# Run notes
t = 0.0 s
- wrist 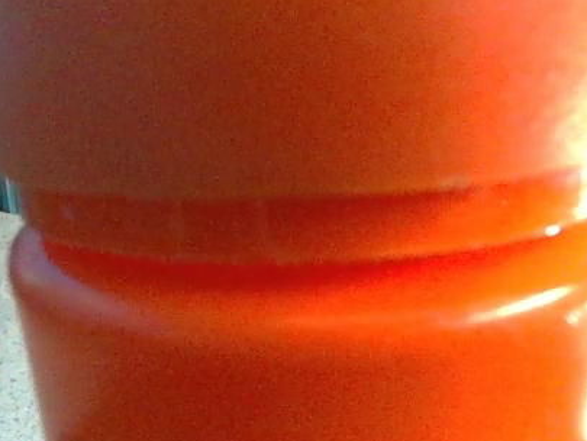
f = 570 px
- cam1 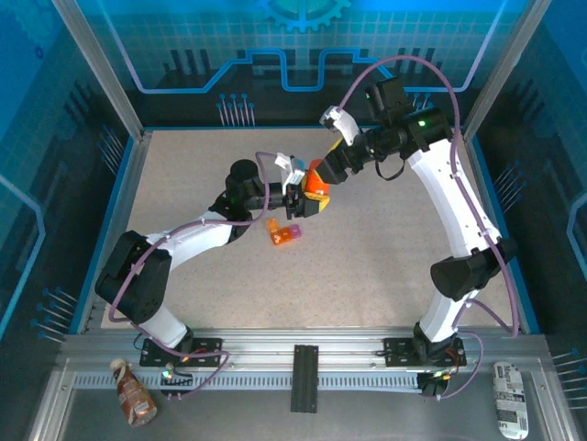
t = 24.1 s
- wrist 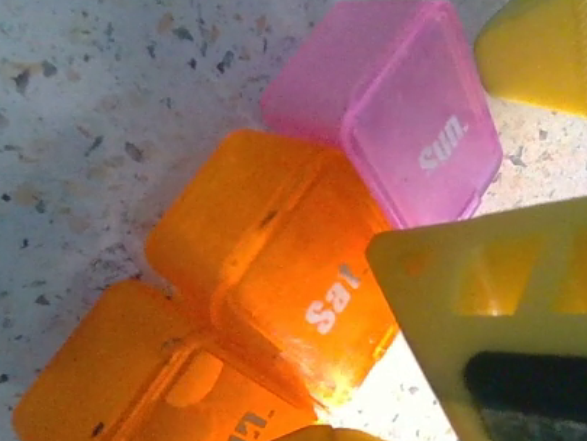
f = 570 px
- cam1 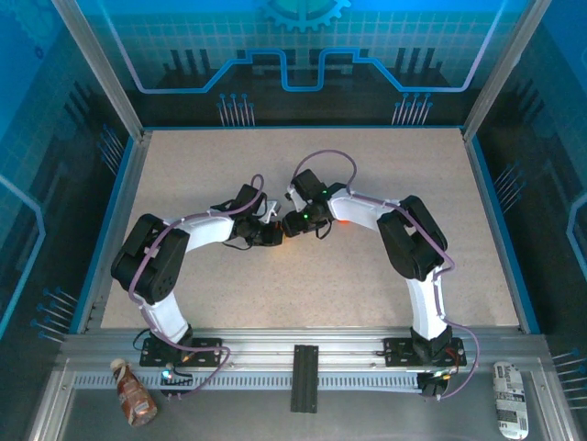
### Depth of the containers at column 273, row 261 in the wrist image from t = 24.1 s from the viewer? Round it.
Around 8cm.

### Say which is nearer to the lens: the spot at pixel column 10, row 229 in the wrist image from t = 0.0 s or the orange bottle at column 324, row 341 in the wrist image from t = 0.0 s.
The orange bottle at column 324, row 341 in the wrist image from t = 0.0 s is nearer.

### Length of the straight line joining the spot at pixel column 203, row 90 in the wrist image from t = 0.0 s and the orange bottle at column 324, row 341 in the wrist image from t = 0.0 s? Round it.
Around 2cm, point to point.

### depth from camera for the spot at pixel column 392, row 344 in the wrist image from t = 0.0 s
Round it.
4cm, roughly.

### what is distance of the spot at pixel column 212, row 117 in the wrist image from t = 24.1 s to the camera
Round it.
Its depth is about 10cm.

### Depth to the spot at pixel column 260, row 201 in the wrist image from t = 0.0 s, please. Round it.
5cm, roughly.

